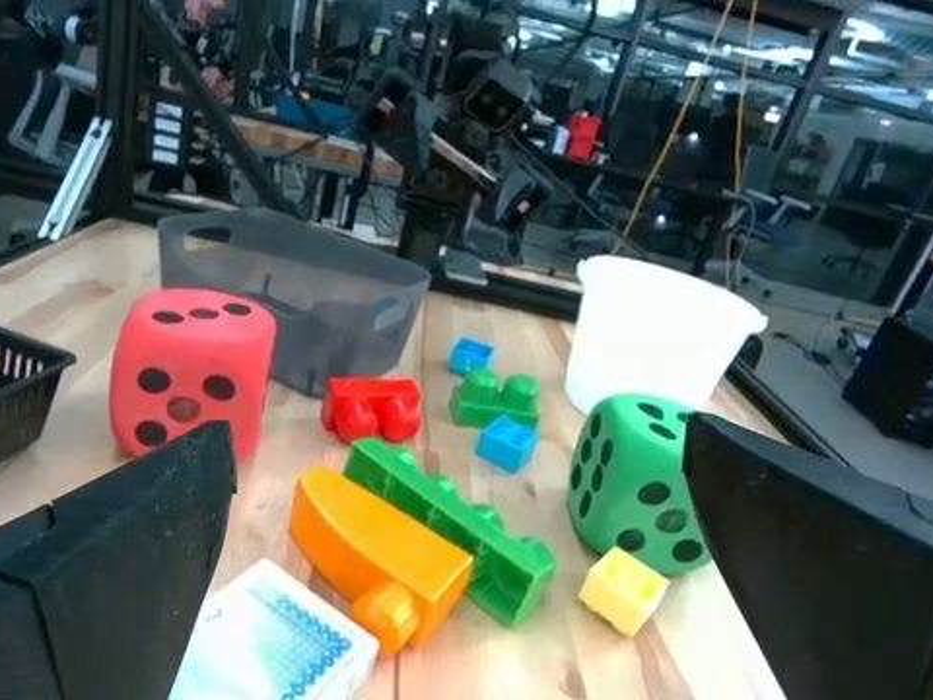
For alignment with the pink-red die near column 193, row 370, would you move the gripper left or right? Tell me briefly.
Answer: Should be left.
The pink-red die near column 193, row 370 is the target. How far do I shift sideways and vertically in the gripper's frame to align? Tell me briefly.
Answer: You'd move 4.9 inches to the left and 2.9 inches down.
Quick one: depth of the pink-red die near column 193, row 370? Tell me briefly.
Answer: Estimated at 12.9 inches.
